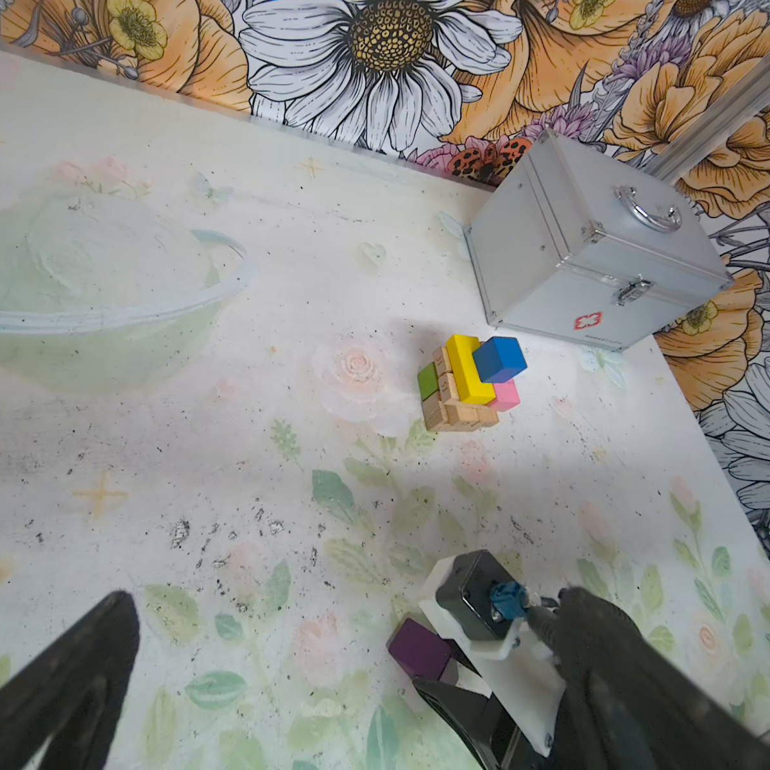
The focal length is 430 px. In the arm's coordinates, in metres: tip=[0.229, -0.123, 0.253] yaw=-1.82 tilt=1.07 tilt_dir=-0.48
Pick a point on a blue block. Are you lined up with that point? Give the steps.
Blue block: pixel (499, 358)
Where the gripper would land if it went straight down: (201, 648)
Gap right in the image ≈ 0.203 m
Gap up in the image ≈ 0.199 m
Image right, in the arm's axes = (cos(yaw), sin(yaw)) = (cos(-1.82), sin(-1.82)) = (-0.247, -0.969)
Image up, in the arm's axes = (-sin(yaw), cos(yaw)) = (0.969, -0.247)
Move = gap right × image right + gap up × image up = 0.203 × (-0.247, -0.969) + 0.199 × (0.969, -0.247) = (0.143, -0.246) m
Target = tip + move = (0.229, -0.123) + (0.143, -0.246) = (0.372, -0.369) m
Length of the move = √(0.143² + (-0.246)²) = 0.285 m
Lined up (within 0.02 m)? 0.285 ≥ 0.02, so no
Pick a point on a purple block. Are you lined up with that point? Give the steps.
Purple block: pixel (419, 656)
Where the gripper would land if it went straight down: (201, 648)
Gap right in the image ≈ 0.152 m
Gap up in the image ≈ -0.006 m
Image right, in the arm's axes = (cos(yaw), sin(yaw)) = (cos(-1.82), sin(-1.82)) = (-0.247, -0.969)
Image up, in the arm's axes = (-sin(yaw), cos(yaw)) = (0.969, -0.247)
Move = gap right × image right + gap up × image up = 0.152 × (-0.247, -0.969) + (-0.006) × (0.969, -0.247) = (-0.043, -0.146) m
Target = tip + move = (0.229, -0.123) + (-0.043, -0.146) = (0.186, -0.269) m
Length of the move = √((-0.043)² + (-0.146)²) = 0.152 m
Lined up (within 0.02 m)? 0.152 ≥ 0.02, so no
